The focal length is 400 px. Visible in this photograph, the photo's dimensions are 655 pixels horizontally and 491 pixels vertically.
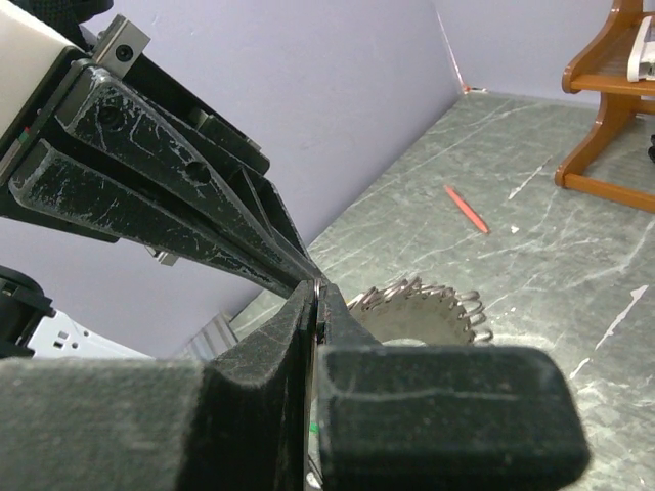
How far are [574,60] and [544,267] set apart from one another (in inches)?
10.44

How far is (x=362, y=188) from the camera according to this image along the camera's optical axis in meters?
0.882

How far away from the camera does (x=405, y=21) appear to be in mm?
780

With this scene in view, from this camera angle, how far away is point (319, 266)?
76.1 cm

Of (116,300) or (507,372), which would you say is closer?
(507,372)

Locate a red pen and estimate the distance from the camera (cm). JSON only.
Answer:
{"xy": [466, 208], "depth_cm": 66.5}

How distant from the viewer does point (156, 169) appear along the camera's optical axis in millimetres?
138

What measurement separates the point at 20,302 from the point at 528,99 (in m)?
0.838

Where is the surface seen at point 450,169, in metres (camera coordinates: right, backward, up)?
(0.216, -0.751, 0.137)

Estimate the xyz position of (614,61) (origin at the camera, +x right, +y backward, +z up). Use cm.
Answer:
(34.8, -49.6, 22.5)

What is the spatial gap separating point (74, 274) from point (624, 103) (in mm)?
890

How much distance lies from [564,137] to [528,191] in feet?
0.413

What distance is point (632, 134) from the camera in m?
0.597

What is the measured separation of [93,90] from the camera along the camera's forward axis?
0.398ft

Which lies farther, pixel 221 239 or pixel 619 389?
pixel 619 389

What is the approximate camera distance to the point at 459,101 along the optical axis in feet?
2.874

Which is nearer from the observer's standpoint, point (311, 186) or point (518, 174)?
point (518, 174)

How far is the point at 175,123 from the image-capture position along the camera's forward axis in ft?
0.508
